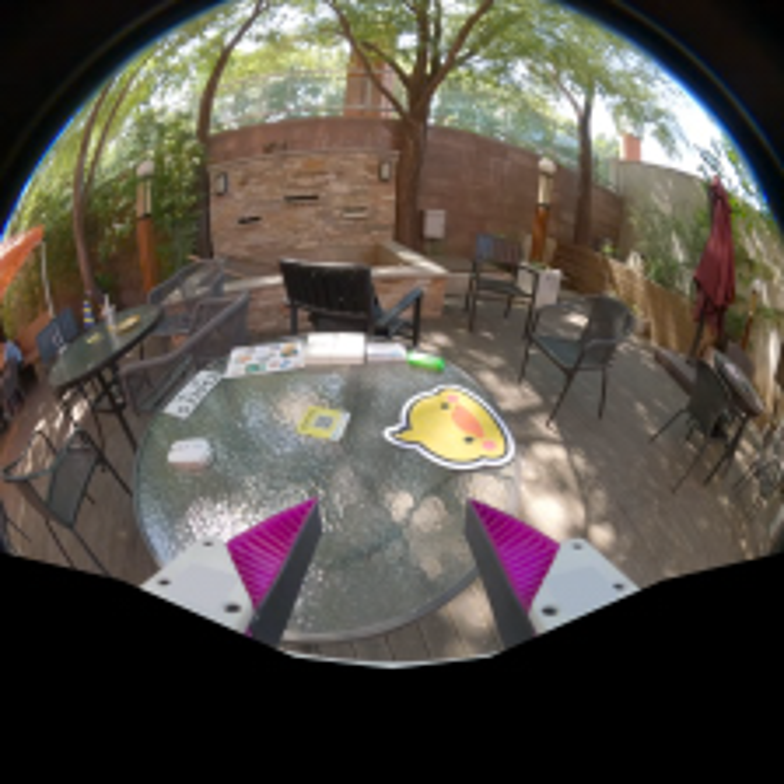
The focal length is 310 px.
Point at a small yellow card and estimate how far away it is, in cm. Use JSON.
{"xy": [320, 421], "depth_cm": 58.5}
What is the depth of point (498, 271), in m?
4.048
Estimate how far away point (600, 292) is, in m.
4.062
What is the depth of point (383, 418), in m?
0.607
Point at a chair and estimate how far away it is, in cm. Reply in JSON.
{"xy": [351, 302], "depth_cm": 123.0}
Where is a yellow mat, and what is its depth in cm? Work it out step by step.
Pixel: (453, 428)
Opposite edges: (405, 404), (513, 454)
Span in the image = sqrt((513 - 405)^2 + (454 - 404)^2) = 119 px
Real span: about 24.1 cm
Depth = focal length * real span / span in the image = 310 * 24.1 / 119 = 62.8 cm
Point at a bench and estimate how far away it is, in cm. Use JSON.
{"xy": [204, 348], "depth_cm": 88.1}
